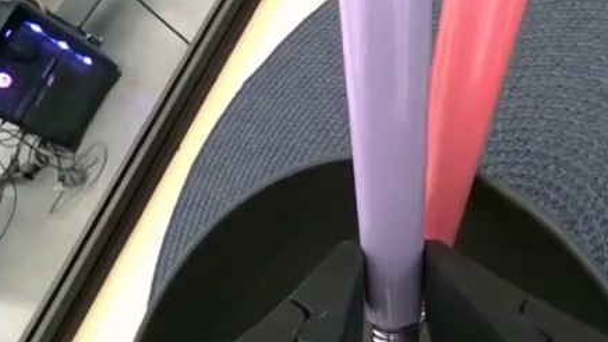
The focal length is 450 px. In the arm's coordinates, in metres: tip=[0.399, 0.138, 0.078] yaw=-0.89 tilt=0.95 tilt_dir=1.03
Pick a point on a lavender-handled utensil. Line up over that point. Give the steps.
Lavender-handled utensil: pixel (386, 102)
Spot straight below the gripper: (388, 255)
Error right in the image ≈ 0.015 m
Error up in the image ≈ 0.015 m
Image right, in the arm's axes = (cos(yaw), sin(yaw)) = (cos(-0.89), sin(-0.89)) = (0.629, -0.777)
Image up, in the arm's axes = (-sin(yaw), cos(yaw)) = (0.777, 0.629)
Move = error right × image right + error up × image up = 0.015 × (0.629, -0.777) + 0.015 × (0.777, 0.629) = (0.021, -0.002) m
Target = tip + move = (0.399, 0.138) + (0.021, -0.002) = (0.420, 0.136) m
Distance to move = √(0.021² + (-0.002)²) = 0.021 m
Lined up to begin with (within 0.02 m)? 0.021 ≥ 0.02, so no
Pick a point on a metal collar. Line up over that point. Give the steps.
Metal collar: pixel (386, 341)
Spot straight below the gripper: (388, 255)
Error right in the image ≈ -0.004 m
Error up in the image ≈ -0.018 m
Image right, in the arm's axes = (cos(yaw), sin(yaw)) = (cos(-0.89), sin(-0.89)) = (0.629, -0.777)
Image up, in the arm's axes = (-sin(yaw), cos(yaw)) = (0.777, 0.629)
Move = error right × image right + error up × image up = -0.004 × (0.629, -0.777) + (-0.018) × (0.777, 0.629) = (-0.017, -0.008) m
Target = tip + move = (0.399, 0.138) + (-0.017, -0.008) = (0.382, 0.130) m
Distance to move = √((-0.017)² + (-0.008)²) = 0.019 m
Lined up to begin with (within 0.02 m)? 0.019 < 0.02, so yes
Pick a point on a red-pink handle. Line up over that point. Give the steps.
Red-pink handle: pixel (490, 46)
Spot straight below the gripper: (388, 255)
Error right in the image ≈ 0.034 m
Error up in the image ≈ 0.031 m
Image right, in the arm's axes = (cos(yaw), sin(yaw)) = (cos(-0.89), sin(-0.89)) = (0.629, -0.777)
Image up, in the arm's axes = (-sin(yaw), cos(yaw)) = (0.777, 0.629)
Move = error right × image right + error up × image up = 0.034 × (0.629, -0.777) + 0.031 × (0.777, 0.629) = (0.045, -0.007) m
Target = tip + move = (0.399, 0.138) + (0.045, -0.007) = (0.444, 0.131) m
Distance to move = √(0.045² + (-0.007)²) = 0.046 m
Lined up to begin with (within 0.02 m)? 0.046 ≥ 0.02, so no
